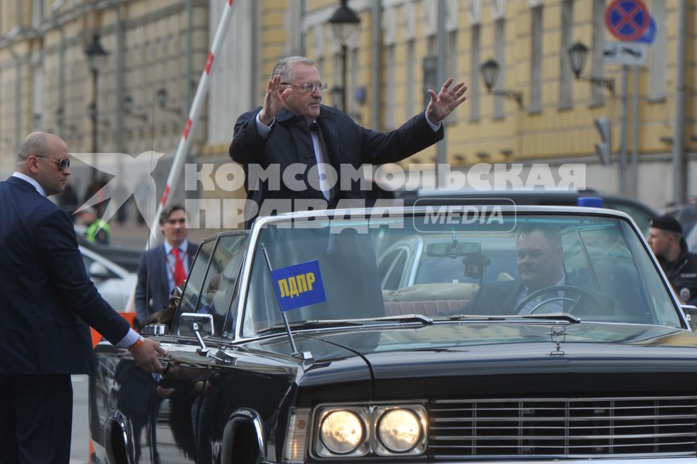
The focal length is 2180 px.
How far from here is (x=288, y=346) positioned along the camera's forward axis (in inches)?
324

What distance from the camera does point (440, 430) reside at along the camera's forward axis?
24.8ft

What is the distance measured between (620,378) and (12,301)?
3.01 meters

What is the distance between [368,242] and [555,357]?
147cm

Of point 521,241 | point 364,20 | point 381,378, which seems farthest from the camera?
point 364,20

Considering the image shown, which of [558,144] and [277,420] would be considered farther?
[558,144]

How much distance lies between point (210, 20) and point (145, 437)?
65.9 metres

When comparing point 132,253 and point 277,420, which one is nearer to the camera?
point 277,420

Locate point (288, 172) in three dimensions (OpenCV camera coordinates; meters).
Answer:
(-0.28, -0.28, 10.26)

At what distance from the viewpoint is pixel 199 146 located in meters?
74.3

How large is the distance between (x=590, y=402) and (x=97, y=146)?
69.8 m

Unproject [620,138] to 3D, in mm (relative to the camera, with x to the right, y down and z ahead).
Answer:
(4956, -1706, 39690)

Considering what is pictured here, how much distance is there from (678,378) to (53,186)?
327cm

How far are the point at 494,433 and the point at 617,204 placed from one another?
1440 centimetres

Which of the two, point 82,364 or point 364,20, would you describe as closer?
point 82,364

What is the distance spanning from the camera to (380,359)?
25.1 ft

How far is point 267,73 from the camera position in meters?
67.5

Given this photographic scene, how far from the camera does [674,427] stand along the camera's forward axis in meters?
7.72

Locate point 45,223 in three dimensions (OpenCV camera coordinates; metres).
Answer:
(-1.32, -0.04, 9.44)

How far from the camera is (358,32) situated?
183ft

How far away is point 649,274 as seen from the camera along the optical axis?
356 inches

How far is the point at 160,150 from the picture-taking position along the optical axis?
222 feet

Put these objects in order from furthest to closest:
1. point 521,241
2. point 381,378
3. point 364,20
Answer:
point 364,20 → point 521,241 → point 381,378
